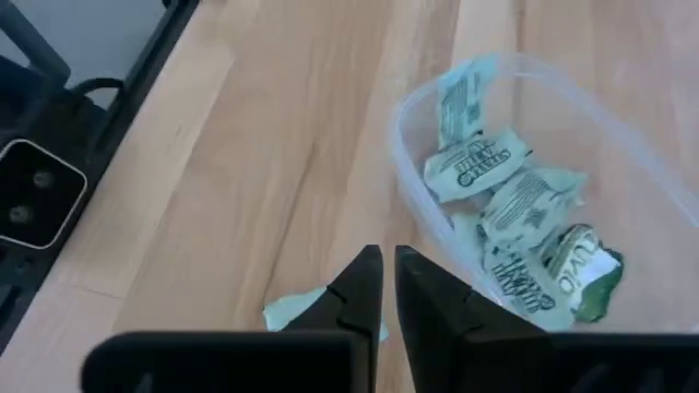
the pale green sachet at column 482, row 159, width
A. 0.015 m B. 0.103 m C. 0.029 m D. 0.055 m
C.
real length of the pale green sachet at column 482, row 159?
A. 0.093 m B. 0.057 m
B.
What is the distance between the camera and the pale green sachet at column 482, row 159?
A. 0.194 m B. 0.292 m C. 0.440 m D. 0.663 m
A.
